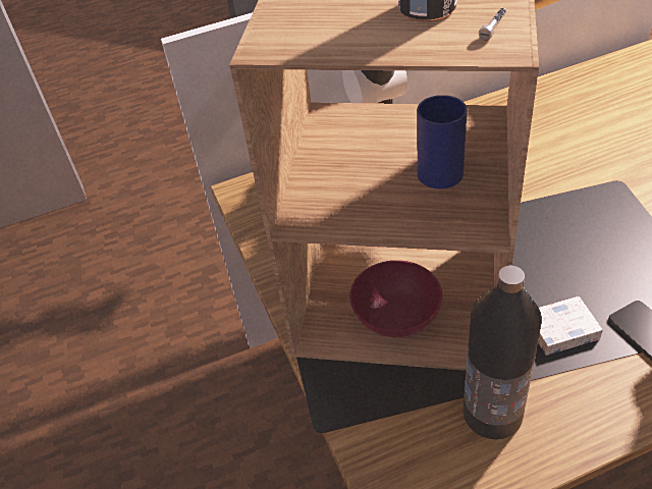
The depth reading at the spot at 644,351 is 44.3 inches.
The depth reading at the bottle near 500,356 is 35.7 inches.
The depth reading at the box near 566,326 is 45.2 inches.
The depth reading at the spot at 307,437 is 69.2 inches.
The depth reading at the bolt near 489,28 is 30.3 inches.
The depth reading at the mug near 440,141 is 38.0 inches.
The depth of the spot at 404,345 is 46.3 inches.
